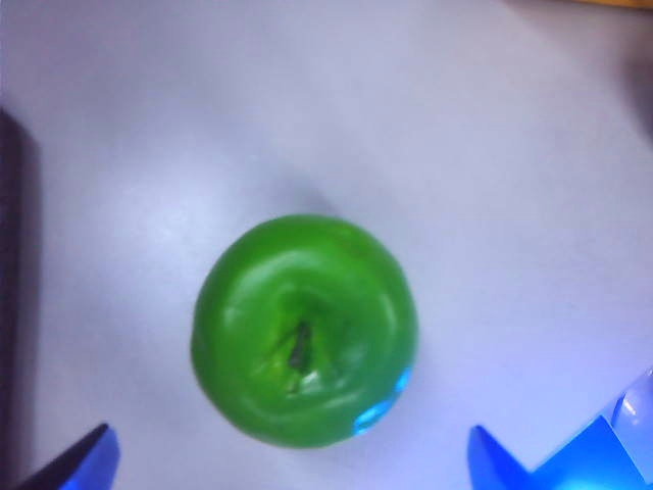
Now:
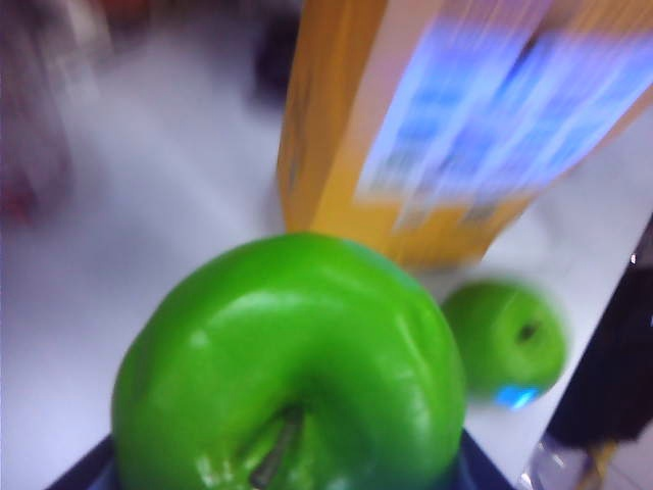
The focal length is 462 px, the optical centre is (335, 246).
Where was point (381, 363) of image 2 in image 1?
moved
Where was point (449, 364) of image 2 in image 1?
moved
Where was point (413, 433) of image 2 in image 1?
moved
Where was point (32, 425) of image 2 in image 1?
[179, 78]
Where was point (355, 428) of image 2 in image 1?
moved
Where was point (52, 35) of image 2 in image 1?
out of view
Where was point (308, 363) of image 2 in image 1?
moved
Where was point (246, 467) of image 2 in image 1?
moved
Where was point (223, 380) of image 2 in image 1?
moved
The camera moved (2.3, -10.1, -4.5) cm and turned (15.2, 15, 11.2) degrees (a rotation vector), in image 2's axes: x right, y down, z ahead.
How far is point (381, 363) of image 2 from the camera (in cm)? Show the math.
In image 1: it moved, so can't triangulate
Estimated depth ≈ 8.1 cm
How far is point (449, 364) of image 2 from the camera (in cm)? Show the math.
In image 1: it moved, so can't triangulate
Estimated depth ≈ 8.8 cm
